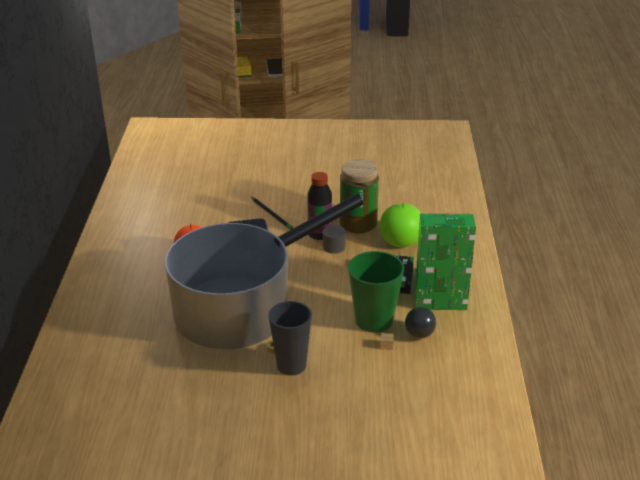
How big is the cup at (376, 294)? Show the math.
Real size ~ 13.4 cm
Edges: (376, 251), (376, 332)
Size in the image = 332 - 251 = 81 px
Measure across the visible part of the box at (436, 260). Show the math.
Real size ~ 8.9 cm
Edges: (417, 259), (471, 263)
Size in the image = sqrt((471 - 417)**2 + (263 - 259)**2) = 54 px
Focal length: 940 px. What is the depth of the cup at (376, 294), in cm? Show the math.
Depth = focal length * real size / size in the image = 940 * 13.4 / 81 = 155.5 cm
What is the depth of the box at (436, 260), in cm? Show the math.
Depth = focal length * real size / size in the image = 940 * 8.9 / 54 = 154.9 cm
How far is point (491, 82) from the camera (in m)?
4.086
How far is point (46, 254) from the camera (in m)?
1.794
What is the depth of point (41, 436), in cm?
136.4
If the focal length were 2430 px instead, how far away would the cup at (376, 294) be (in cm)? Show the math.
Depth = focal length * real size / size in the image = 2430 * 13.4 / 81 = 402.0 cm
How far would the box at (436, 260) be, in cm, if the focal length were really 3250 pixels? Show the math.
Depth = focal length * real size / size in the image = 3250 * 8.9 / 54 = 535.6 cm
